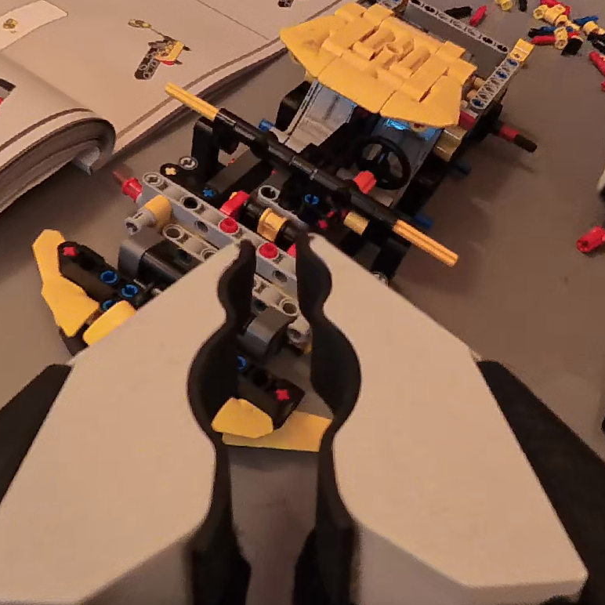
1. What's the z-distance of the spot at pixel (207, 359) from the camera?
0.10 meters
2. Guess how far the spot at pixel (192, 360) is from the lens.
0.09 meters
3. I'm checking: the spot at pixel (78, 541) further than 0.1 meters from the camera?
no
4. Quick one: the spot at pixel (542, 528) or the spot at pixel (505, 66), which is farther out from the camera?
the spot at pixel (505, 66)
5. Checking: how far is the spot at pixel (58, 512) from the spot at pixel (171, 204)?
0.15 meters
